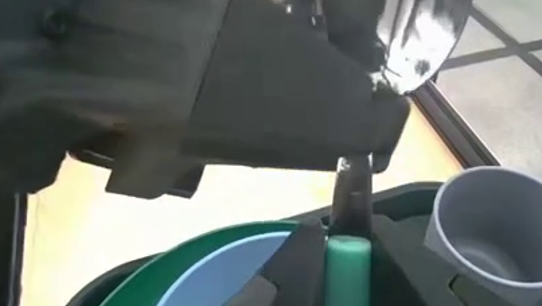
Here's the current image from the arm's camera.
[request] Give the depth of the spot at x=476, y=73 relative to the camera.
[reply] Close to 1.857 metres.
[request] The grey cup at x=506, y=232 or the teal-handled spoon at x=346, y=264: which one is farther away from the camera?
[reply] My answer is the grey cup.
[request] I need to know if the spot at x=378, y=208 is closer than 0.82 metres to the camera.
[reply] yes
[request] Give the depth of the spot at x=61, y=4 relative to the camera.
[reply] That's 0.079 metres.
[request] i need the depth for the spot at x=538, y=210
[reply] Estimated at 0.263 metres.
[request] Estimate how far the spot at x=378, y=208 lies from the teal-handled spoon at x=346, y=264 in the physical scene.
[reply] Around 0.272 metres.
